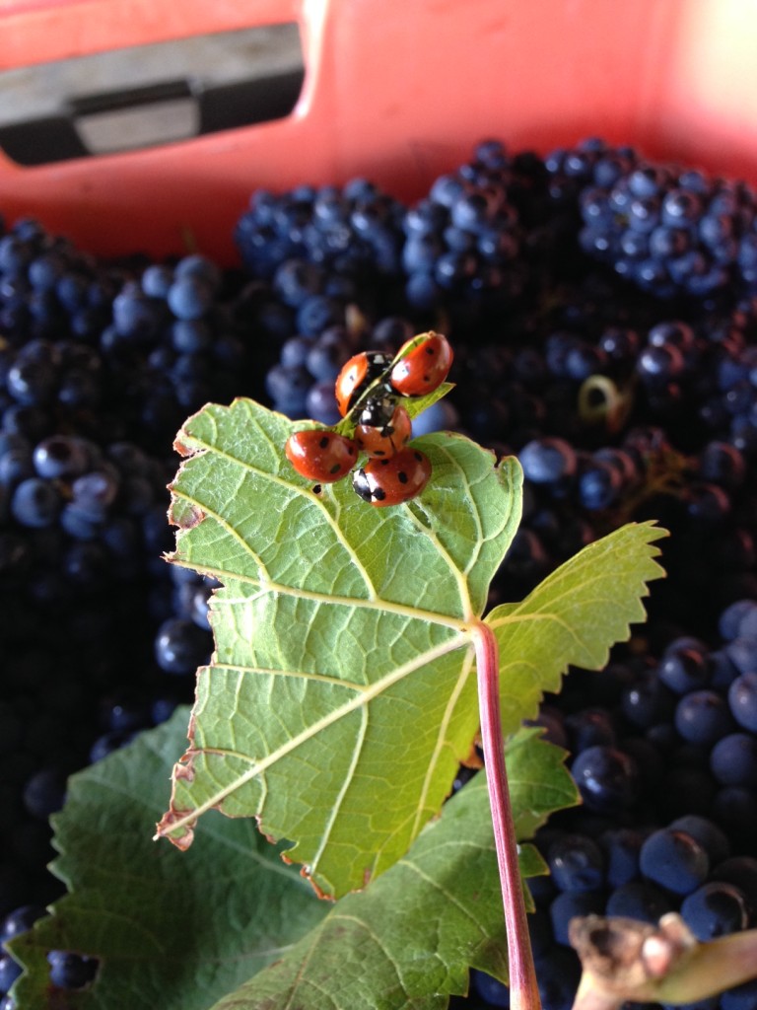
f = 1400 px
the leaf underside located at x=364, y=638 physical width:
4.8 centimetres.
